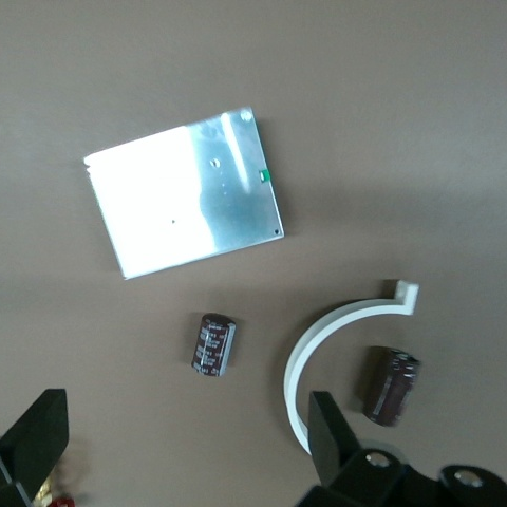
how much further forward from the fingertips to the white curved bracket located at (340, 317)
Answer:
17 cm
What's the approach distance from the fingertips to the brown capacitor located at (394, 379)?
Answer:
17 cm
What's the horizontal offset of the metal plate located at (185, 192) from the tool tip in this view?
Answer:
1 cm left
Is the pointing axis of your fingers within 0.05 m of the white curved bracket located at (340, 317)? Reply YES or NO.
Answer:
NO
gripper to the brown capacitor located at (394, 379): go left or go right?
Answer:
right
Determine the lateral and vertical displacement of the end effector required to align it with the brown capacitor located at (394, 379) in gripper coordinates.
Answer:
16 cm right; 5 cm down
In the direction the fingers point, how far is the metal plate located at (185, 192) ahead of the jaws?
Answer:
15 cm
